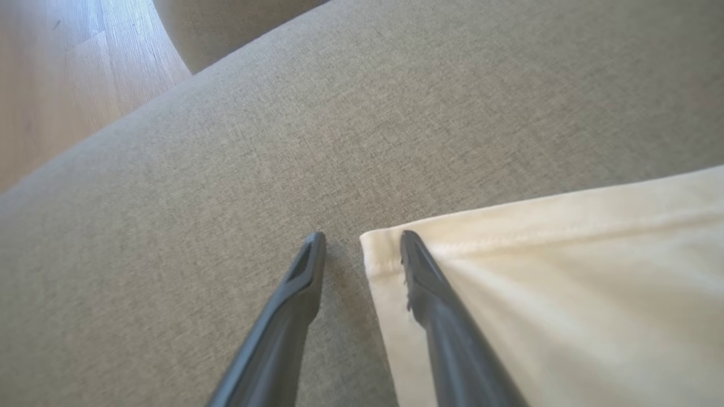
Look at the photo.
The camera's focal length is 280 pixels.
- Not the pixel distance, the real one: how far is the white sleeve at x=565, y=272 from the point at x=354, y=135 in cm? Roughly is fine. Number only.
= 9
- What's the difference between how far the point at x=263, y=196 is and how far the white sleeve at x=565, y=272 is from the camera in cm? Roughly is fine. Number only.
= 2
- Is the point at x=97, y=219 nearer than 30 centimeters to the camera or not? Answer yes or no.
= yes
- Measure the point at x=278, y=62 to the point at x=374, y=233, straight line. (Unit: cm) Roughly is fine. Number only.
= 11
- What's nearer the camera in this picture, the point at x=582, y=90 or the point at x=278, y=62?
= point at x=582, y=90
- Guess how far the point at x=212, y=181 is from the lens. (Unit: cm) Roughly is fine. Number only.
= 12
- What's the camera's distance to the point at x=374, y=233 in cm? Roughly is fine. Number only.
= 10
